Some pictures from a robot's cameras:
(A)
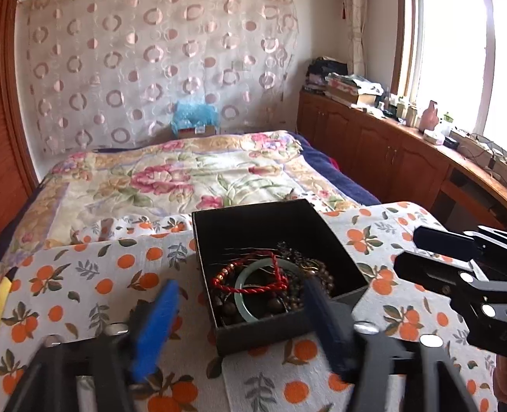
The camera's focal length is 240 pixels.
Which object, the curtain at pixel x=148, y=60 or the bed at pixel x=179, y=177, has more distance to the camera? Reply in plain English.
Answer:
Between the bed at pixel x=179, y=177 and the curtain at pixel x=148, y=60, the one that lies farther from the camera is the curtain.
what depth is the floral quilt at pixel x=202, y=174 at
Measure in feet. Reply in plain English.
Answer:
The distance between the lens and the floral quilt at pixel x=202, y=174 is 3.3 feet.
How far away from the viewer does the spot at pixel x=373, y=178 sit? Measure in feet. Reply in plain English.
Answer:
The distance from the camera to the spot at pixel x=373, y=178 is 4.8 feet.
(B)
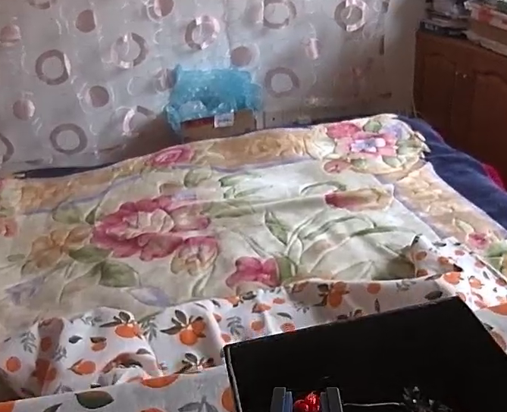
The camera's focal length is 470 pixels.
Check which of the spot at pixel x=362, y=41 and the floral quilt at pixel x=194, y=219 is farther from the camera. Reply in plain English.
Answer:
Seen from the camera, of the spot at pixel x=362, y=41 and the floral quilt at pixel x=194, y=219 the further one is the spot at pixel x=362, y=41.
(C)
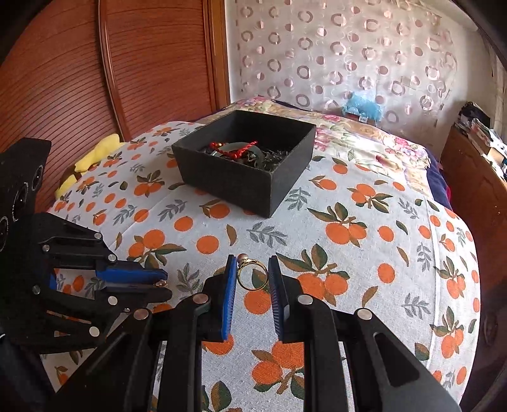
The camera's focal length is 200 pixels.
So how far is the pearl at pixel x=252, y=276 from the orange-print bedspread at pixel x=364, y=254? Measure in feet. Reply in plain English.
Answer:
Going straight from the pearl at pixel x=252, y=276 to the orange-print bedspread at pixel x=364, y=254 covers 0.3 feet.
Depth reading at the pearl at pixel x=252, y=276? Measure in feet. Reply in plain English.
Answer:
The pearl at pixel x=252, y=276 lies at roughly 0.5 feet from the camera.
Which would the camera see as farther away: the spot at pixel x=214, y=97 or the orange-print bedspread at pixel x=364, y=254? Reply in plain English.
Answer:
For the spot at pixel x=214, y=97 versus the orange-print bedspread at pixel x=364, y=254, the deeper object is the spot at pixel x=214, y=97.
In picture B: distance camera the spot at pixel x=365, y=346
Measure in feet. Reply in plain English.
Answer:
From the lens, the spot at pixel x=365, y=346 is about 0.7 feet away.
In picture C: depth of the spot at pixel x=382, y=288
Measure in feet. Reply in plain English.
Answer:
As far as I can tell, the spot at pixel x=382, y=288 is 0.4 feet from the camera.
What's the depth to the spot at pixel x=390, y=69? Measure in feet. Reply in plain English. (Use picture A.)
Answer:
The spot at pixel x=390, y=69 sits 4.9 feet from the camera.
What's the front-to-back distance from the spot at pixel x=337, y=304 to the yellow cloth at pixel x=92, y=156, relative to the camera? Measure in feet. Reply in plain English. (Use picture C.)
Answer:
The yellow cloth at pixel x=92, y=156 sits deeper in the scene than the spot at pixel x=337, y=304, by 1.1 feet.
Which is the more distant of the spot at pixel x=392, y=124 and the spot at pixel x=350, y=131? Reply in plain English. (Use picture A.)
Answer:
Between the spot at pixel x=350, y=131 and the spot at pixel x=392, y=124, the one that lies farther from the camera is the spot at pixel x=350, y=131.
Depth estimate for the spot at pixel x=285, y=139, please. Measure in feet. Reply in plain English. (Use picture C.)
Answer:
Along the camera's viewing axis, the spot at pixel x=285, y=139 is 0.8 feet out.
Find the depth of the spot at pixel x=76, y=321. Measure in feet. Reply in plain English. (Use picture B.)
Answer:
Seen from the camera, the spot at pixel x=76, y=321 lies at a depth of 1.9 feet.
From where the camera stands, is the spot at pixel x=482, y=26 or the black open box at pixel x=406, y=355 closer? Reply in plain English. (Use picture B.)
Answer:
Of the spot at pixel x=482, y=26 and the black open box at pixel x=406, y=355, the lower depth value goes to the black open box at pixel x=406, y=355.
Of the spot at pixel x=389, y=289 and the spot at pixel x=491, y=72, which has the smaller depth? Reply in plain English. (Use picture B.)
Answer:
Comparing the spot at pixel x=389, y=289 and the spot at pixel x=491, y=72, the smaller distance from the camera belongs to the spot at pixel x=389, y=289.
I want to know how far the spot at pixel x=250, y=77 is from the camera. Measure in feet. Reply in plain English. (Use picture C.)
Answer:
From where the picture was taken, the spot at pixel x=250, y=77 is about 5.9 feet away.
